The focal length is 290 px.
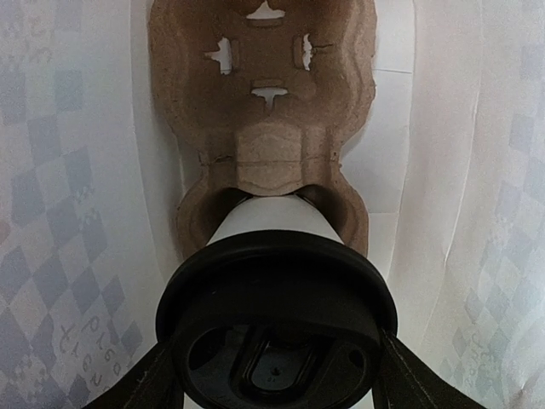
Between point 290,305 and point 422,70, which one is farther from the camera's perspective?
point 422,70

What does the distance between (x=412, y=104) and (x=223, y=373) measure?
6.92 inches

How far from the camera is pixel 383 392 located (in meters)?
0.08

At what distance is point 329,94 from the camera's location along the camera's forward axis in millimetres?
161

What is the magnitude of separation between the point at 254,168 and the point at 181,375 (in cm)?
11.6

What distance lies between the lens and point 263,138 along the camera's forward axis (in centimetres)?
16.0

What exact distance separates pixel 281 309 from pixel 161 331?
0.05 meters

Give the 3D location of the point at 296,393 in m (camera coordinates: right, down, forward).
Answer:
(0.008, 0.066, 0.086)

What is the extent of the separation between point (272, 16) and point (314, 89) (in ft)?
0.17

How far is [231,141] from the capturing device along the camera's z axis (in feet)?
0.54

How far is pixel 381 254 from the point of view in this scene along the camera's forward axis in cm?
20.6

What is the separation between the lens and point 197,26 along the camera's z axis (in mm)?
142

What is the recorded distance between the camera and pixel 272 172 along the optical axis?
0.544 feet

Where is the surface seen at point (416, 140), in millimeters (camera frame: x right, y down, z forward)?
(90, -39, 165)

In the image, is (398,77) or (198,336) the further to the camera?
(398,77)

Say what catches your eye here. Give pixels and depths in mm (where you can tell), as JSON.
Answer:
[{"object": "coffee cup", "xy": [272, 228]}, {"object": "cardboard tray", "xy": [263, 86], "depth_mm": 163}]

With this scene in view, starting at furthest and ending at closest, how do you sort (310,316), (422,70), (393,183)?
(393,183) → (422,70) → (310,316)

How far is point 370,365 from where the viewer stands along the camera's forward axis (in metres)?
0.08
